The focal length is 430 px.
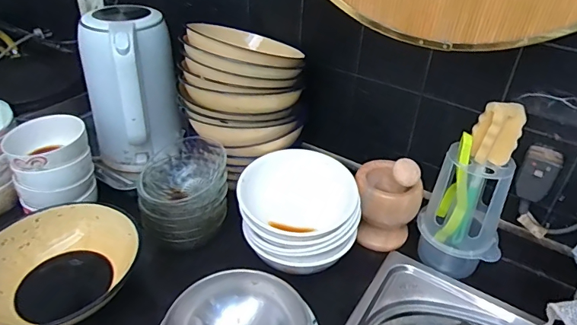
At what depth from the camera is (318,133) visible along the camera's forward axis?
0.699m

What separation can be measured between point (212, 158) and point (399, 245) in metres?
0.318

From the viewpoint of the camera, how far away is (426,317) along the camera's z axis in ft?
1.918

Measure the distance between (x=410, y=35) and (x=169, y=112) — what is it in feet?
1.700

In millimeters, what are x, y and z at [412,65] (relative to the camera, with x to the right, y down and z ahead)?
(183, -143, 616)

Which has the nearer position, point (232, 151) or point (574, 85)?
point (574, 85)

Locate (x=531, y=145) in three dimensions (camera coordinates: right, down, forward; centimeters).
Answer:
(32.6, -2.3, 55.8)

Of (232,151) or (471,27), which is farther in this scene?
(232,151)

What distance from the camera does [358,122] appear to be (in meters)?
0.680

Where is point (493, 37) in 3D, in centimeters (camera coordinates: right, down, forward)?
(21.7, -13.2, 43.6)

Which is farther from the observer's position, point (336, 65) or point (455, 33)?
point (336, 65)

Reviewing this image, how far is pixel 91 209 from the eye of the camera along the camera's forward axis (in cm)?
61.2

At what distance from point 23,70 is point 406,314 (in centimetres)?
92.8

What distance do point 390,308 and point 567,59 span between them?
1.281 feet

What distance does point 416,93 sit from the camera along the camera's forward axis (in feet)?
2.083

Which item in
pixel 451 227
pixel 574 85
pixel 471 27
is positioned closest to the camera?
pixel 471 27

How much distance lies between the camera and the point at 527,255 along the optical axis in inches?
27.34

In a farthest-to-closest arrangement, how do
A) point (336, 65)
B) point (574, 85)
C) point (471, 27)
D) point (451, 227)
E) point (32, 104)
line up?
1. point (32, 104)
2. point (336, 65)
3. point (451, 227)
4. point (574, 85)
5. point (471, 27)

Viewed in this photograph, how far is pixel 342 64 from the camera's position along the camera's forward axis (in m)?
0.644

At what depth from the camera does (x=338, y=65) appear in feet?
2.116

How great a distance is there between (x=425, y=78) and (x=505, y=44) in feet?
0.587

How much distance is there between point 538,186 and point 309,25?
39.8cm

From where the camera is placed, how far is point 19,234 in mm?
583
